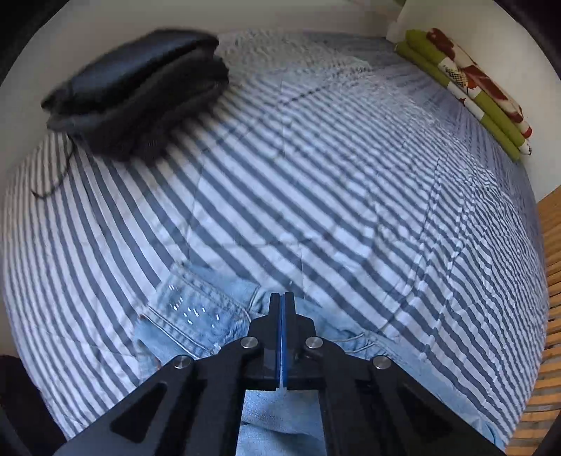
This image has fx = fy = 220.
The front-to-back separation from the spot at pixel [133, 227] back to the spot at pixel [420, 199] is 4.8 centimetres.
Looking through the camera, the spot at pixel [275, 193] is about 23.5 centimetres away.
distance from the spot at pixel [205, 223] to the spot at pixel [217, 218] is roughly 1.4 centimetres
